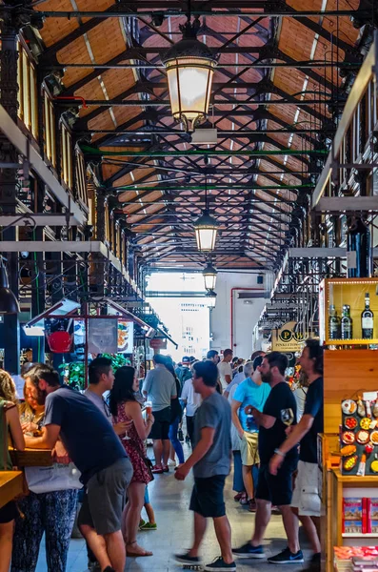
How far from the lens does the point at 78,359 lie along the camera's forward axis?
12977 millimetres

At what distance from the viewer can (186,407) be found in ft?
46.4

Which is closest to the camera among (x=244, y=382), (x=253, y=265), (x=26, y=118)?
(x=244, y=382)

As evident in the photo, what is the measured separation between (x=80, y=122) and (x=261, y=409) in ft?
26.4

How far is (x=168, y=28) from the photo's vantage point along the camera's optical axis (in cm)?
1462

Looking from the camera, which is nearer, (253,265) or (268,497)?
(268,497)

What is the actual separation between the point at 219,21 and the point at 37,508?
990 centimetres

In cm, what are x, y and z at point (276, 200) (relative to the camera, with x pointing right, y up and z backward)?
(232, 226, -2477)

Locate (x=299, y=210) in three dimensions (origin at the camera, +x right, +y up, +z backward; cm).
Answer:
(270, 185, -2284)

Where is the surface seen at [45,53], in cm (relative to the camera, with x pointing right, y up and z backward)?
(-201, 325, -1310)

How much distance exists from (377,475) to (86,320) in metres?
5.18

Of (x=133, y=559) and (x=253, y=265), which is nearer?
(x=133, y=559)

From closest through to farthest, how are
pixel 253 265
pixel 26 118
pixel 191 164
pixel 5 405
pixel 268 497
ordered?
pixel 5 405, pixel 268 497, pixel 26 118, pixel 191 164, pixel 253 265

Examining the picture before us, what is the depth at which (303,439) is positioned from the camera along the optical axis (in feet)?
24.8

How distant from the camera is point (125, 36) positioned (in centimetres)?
1436

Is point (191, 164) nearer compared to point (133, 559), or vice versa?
point (133, 559)

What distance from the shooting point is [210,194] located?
26125 mm

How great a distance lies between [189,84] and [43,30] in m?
6.91

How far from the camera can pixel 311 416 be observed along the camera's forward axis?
7316mm

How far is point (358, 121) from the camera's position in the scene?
13977 mm

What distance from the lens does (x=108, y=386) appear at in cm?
714

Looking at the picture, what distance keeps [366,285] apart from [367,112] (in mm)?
6464

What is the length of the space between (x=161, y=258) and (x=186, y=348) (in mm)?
8486
